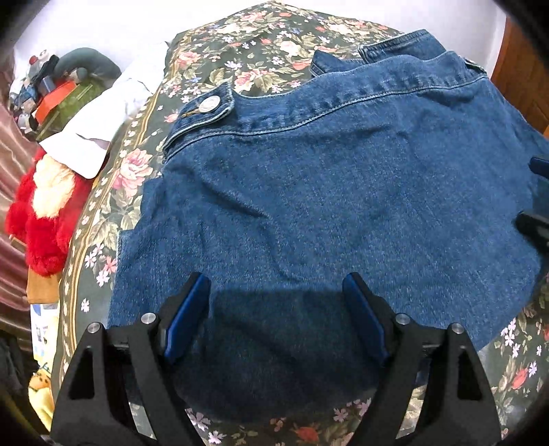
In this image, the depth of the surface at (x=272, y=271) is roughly 5 in.
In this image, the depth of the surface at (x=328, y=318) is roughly 4 in.
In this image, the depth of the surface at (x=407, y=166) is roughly 5 in.
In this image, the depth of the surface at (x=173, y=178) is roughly 5 in.
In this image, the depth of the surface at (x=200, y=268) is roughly 5 in.
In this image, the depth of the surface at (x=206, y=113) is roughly 5 in.
